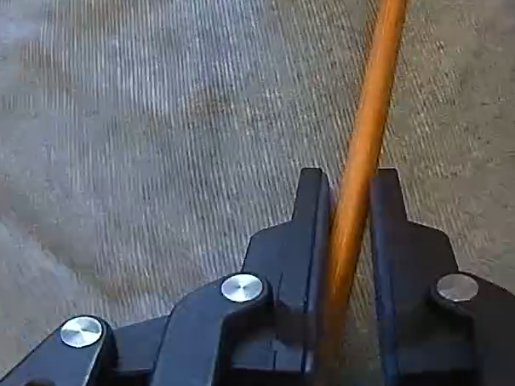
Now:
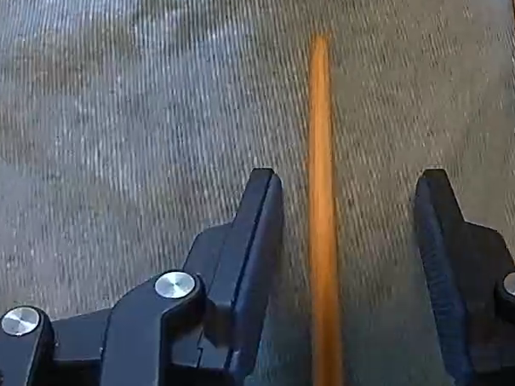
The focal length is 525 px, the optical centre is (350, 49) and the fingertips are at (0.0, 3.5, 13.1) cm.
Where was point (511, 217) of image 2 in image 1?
out of view
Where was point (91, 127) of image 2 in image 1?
[126, 58]
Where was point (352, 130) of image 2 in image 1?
[367, 48]
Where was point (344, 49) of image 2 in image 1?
out of view
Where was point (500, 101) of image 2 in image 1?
[507, 20]
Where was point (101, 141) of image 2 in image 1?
[136, 69]
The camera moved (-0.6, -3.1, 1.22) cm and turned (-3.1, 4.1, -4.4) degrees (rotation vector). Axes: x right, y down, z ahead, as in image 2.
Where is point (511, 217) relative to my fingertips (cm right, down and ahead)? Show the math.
In image 1: out of view, so can't triangulate
Estimated depth ≈ 13.9 cm
Right of the camera ≈ 4.6 cm
Down from the camera ≈ 4.8 cm
From the fingertips = (right, down, depth) − fingertips = (4.6, 4.8, 13.9) − (0.0, 3.5, 13.1) = (4.6, 1.3, 0.8) cm
Between the fingers? maybe
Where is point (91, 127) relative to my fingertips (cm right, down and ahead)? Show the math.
In image 1: (126, 58)
Lens distortion: too large to triangulate
Estimated depth ≈ 12.5 cm
Right of the camera ≈ -6.8 cm
Down from the camera ≈ 2.0 cm
From the fingertips = (right, down, depth) − fingertips = (-6.8, 2.0, 12.5) − (0.0, 3.5, 13.1) = (-6.8, -1.5, -0.6) cm
Between the fingers? no
